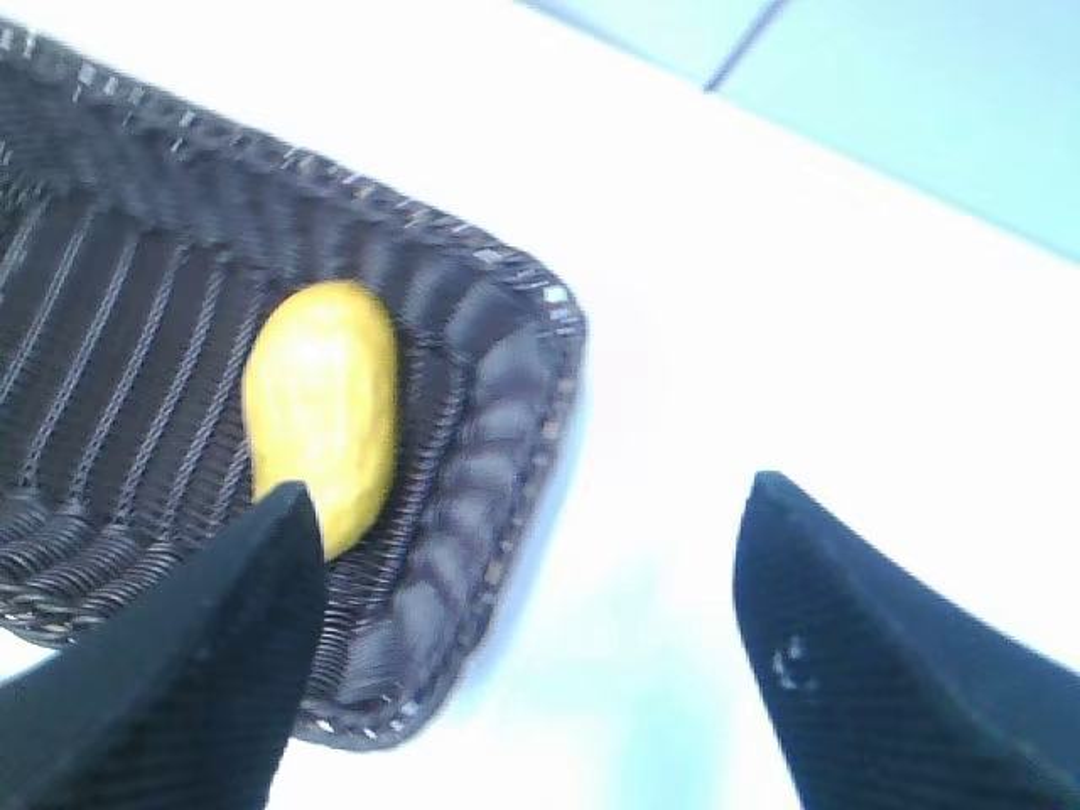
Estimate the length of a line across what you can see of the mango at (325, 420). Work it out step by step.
Actual size ≈ 6.7 cm
Edge pixels: (243, 420), (397, 420)
Size in pixels = 397 - 243 = 154 px
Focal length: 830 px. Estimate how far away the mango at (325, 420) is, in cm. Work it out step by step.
Depth = focal length · actual size / size in pixels = 830 · 6.7 / 154 = 36.1 cm
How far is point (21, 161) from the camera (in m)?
0.404
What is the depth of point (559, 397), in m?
0.319
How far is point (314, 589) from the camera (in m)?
0.117
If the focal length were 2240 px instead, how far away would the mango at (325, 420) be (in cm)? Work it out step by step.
Depth = focal length · actual size / size in pixels = 2240 · 6.7 / 154 = 97.5 cm
